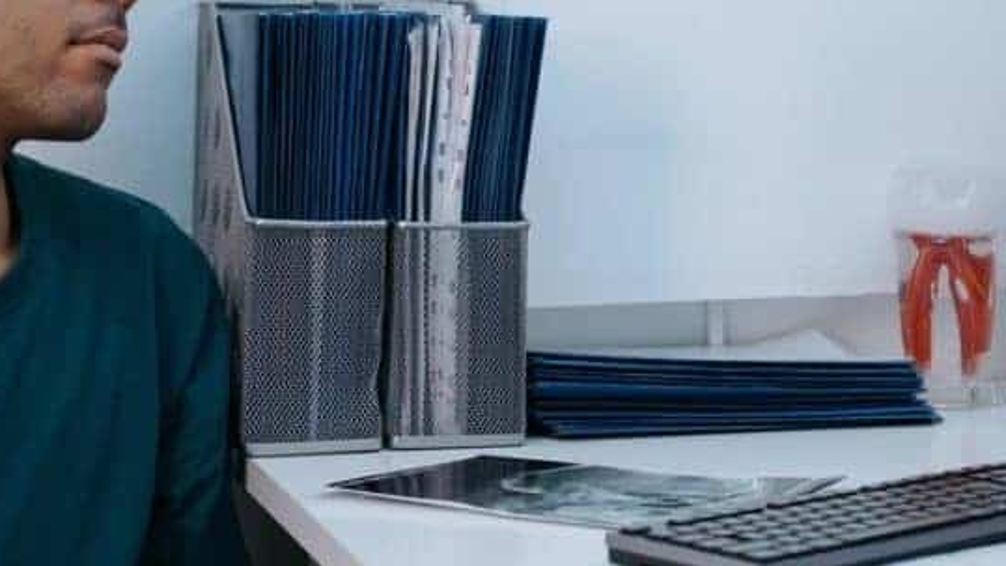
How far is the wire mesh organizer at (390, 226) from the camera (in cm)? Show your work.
Opposite edges: (362, 4), (362, 452)
True size ≈ 34.7 cm
Size in pixels = 452 - 4 = 448 px
Focal length ≈ 2170 px
Depth = focal length × true size / size in pixels = 2170 × 34.7 / 448 = 168.1 cm
